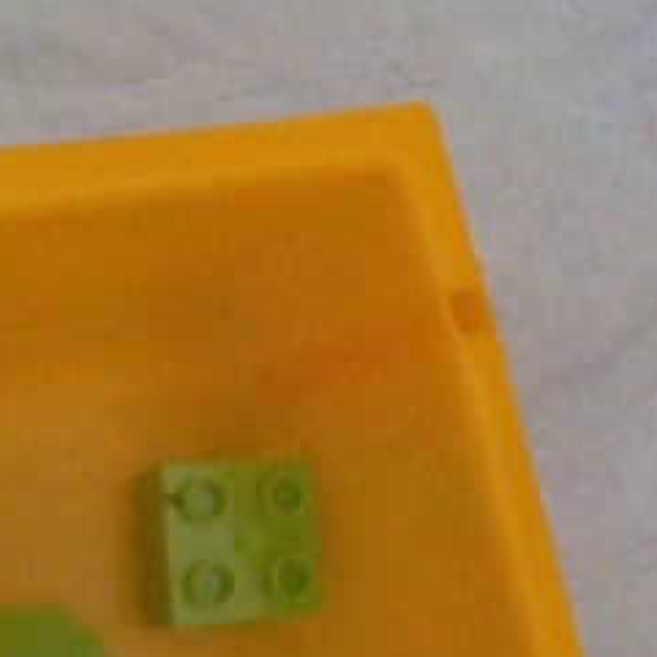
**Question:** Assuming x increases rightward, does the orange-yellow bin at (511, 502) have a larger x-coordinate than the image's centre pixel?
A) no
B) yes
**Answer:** B) yes

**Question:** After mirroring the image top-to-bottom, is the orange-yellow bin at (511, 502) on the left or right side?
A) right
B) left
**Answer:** A) right

